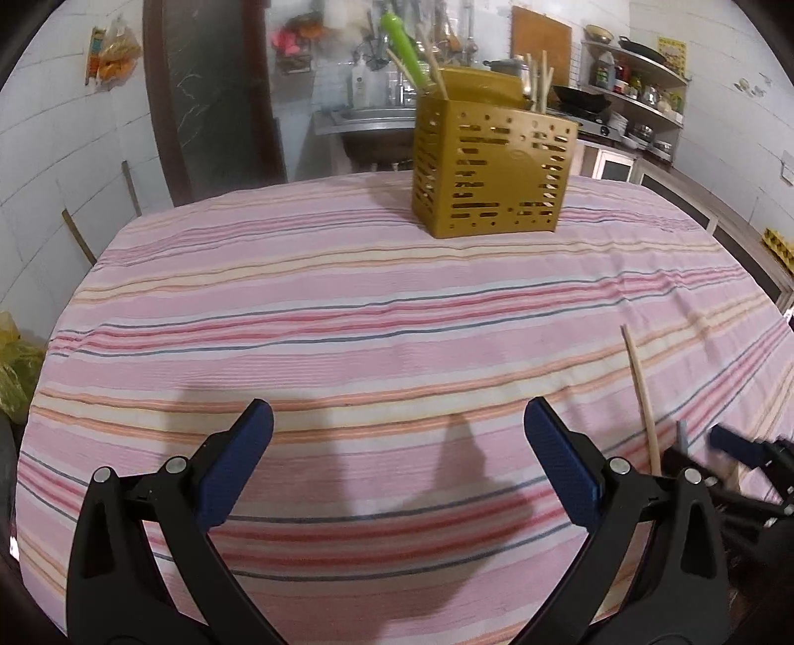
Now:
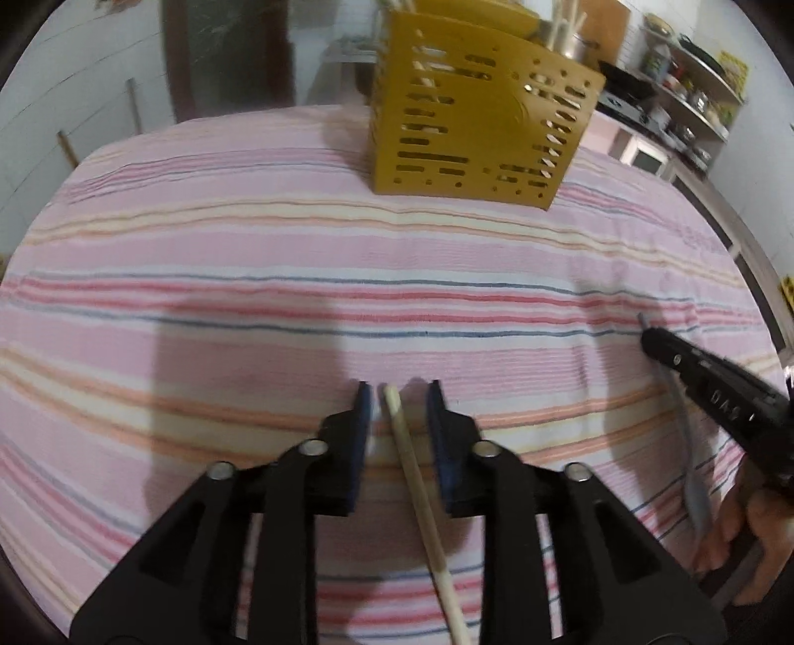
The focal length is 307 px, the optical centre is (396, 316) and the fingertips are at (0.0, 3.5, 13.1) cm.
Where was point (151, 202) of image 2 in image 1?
[236, 258]
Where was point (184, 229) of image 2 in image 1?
[292, 275]
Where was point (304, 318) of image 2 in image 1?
[432, 322]
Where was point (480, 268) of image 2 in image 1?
[528, 276]
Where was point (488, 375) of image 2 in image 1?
[557, 337]
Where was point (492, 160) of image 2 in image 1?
[513, 200]
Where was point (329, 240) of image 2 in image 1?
[424, 272]
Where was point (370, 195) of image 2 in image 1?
[435, 239]
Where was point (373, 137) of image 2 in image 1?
[422, 196]
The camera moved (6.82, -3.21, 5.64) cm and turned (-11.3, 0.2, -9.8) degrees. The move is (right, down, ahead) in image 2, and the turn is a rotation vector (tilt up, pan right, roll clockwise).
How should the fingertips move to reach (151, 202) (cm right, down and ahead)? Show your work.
Same point in image 1: (236, 258)
Lens distortion: too large to triangulate
Estimated depth ≈ 17.4 cm
Right of the camera ≈ -19.7 cm
Down from the camera ≈ -9.2 cm
Offset = (right, down, depth) − fingertips = (-19.7, -9.2, 17.4) − (0.0, 3.5, 13.1) = (-19.7, -12.7, 4.3) cm
Would closing now pinch that exact spot? no
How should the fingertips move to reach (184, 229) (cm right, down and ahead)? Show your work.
Same point in image 1: (292, 275)
Lens distortion: too large to triangulate
Estimated depth ≈ 16.2 cm
Right of the camera ≈ -14.1 cm
Down from the camera ≈ -5.7 cm
Offset = (right, down, depth) − fingertips = (-14.1, -5.7, 16.2) − (0.0, 3.5, 13.1) = (-14.1, -9.2, 3.1) cm
Would closing now pinch that exact spot? no
